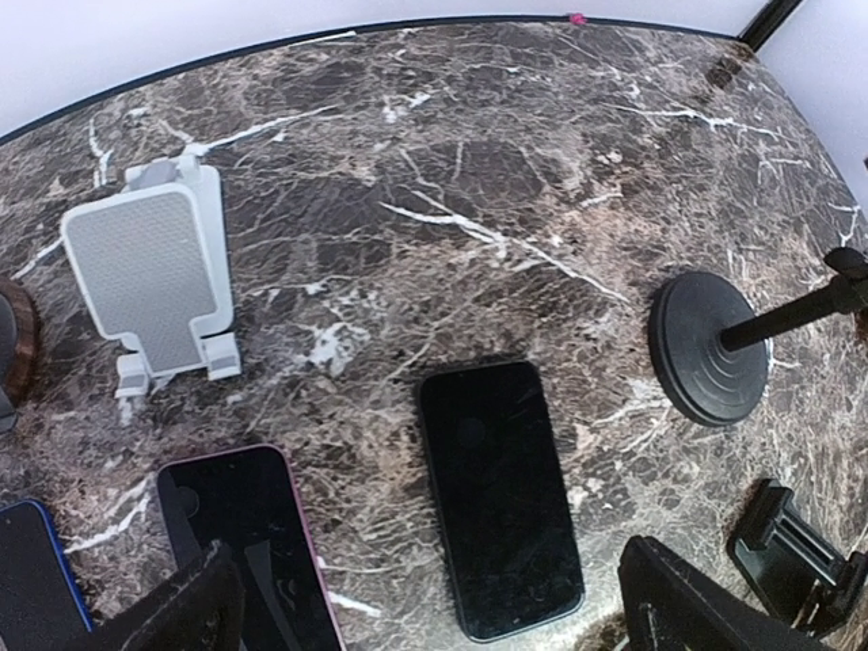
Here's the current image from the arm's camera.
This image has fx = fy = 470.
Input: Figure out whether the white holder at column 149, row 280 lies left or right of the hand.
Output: Left, that's it.
